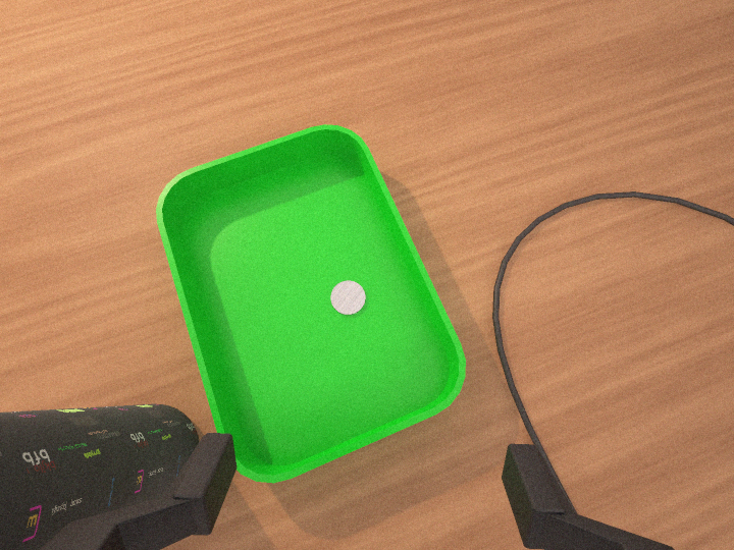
The tray located at (278, 313) is how far from the camera? Roughly is fine.
0.23 m
The can located at (85, 464) is how far from the camera? Roughly is fine.
0.13 m
The coin located at (348, 297) is how far from the camera? Roughly is fine.
0.24 m
Point (294, 291) is how far from the camera? Roughly is fine.
0.24 m
Point (96, 186) is how far from the camera? Roughly is fine.
0.26 m
Point (336, 161) is how far from the camera? Roughly is fine.
0.26 m
Hey, which is nearer the camera, point (214, 121) or point (640, 349)?
point (640, 349)
